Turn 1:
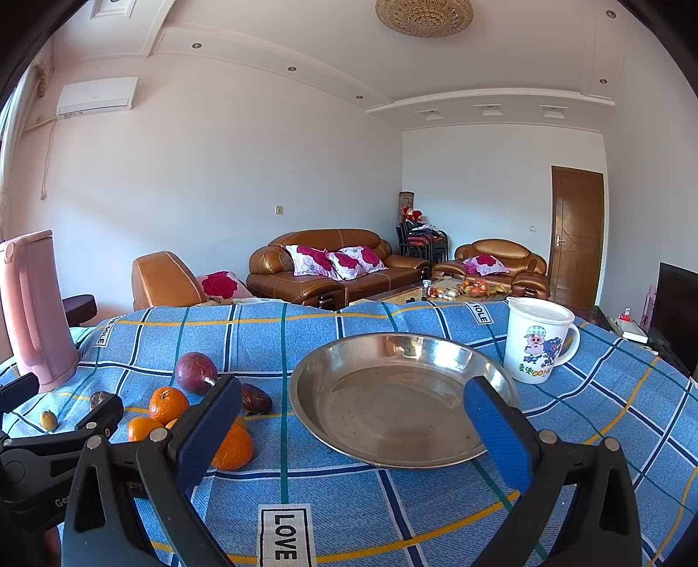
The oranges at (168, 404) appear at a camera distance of 199 mm.
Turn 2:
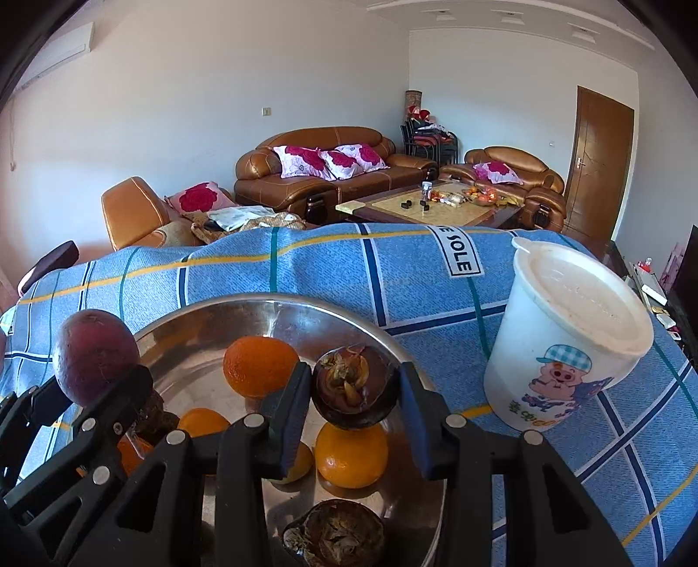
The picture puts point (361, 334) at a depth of 167 mm.
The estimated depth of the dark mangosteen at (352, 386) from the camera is 105 mm.
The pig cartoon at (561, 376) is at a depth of 96 mm.
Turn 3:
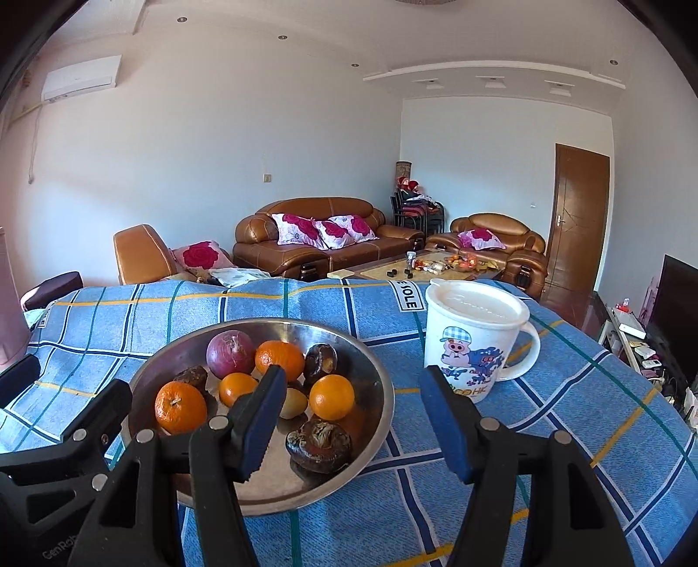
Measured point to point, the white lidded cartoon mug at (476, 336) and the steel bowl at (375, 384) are 91 mm apart.
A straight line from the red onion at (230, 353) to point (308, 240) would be 2216 mm long.
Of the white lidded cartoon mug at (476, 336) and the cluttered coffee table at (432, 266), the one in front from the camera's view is the white lidded cartoon mug.
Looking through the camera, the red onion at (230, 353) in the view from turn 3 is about 224 mm away.
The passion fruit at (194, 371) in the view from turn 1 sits 252 mm from the camera.
